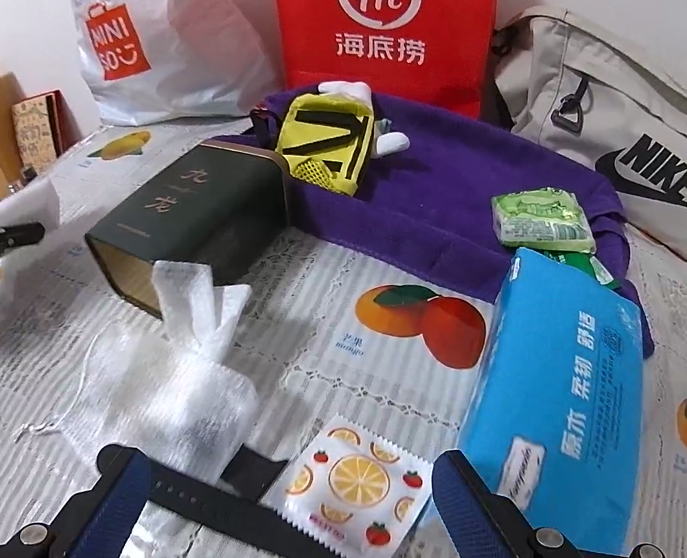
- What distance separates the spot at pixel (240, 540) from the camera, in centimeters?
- About 14.8 centimeters.
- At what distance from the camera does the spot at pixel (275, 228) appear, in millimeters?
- About 276 millimeters.
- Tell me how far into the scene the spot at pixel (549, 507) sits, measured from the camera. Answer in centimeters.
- About 11.5 centimeters.
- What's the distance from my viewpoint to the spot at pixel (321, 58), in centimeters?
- About 40.7 centimeters.
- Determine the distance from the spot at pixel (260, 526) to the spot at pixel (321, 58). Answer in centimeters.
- About 44.5 centimeters.
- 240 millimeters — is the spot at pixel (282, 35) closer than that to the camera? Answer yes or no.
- No.
